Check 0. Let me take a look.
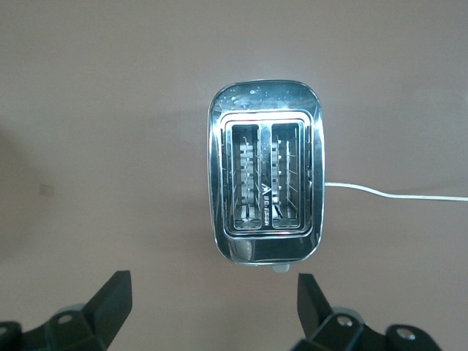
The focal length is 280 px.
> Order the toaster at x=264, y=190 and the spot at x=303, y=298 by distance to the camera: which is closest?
the spot at x=303, y=298
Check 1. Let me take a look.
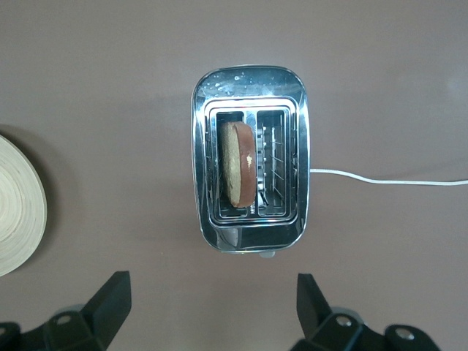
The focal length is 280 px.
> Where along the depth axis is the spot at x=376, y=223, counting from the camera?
22.9 inches
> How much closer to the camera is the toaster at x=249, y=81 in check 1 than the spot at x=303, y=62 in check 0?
7.0 inches
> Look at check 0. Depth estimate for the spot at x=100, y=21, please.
21.1 inches
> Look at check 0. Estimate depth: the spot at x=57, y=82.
21.6 inches
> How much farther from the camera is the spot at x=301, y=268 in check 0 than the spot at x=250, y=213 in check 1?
7.6 inches
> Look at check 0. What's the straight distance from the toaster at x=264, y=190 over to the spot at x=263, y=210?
1.1 inches
